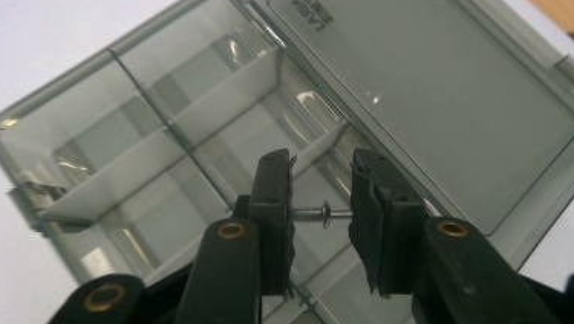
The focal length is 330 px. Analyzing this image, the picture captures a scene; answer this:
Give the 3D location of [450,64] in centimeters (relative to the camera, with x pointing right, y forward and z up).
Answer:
(9.9, 19.7, 5.9)

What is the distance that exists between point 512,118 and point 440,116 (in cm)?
4.4

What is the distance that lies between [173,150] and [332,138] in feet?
0.27

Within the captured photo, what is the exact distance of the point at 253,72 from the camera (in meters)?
0.16

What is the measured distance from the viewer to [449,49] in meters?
0.20

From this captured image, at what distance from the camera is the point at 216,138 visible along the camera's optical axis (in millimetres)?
188

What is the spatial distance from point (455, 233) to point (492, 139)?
0.485 ft

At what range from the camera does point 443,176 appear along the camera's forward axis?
0.592 feet

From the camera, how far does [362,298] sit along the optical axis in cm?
17.3

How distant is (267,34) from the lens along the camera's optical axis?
0.556 ft

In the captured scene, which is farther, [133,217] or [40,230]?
[133,217]

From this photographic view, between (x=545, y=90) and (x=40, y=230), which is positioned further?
(x=545, y=90)

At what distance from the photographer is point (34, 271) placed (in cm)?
17.0

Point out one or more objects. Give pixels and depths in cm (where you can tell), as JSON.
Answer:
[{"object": "small screw", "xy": [322, 214]}, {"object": "open compartment box", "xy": [144, 149], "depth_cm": 15.1}]

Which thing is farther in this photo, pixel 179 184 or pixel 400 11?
pixel 400 11

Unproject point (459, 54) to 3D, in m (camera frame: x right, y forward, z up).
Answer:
(0.105, 0.199, 0.066)

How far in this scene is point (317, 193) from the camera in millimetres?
184

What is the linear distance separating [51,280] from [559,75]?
1.012ft
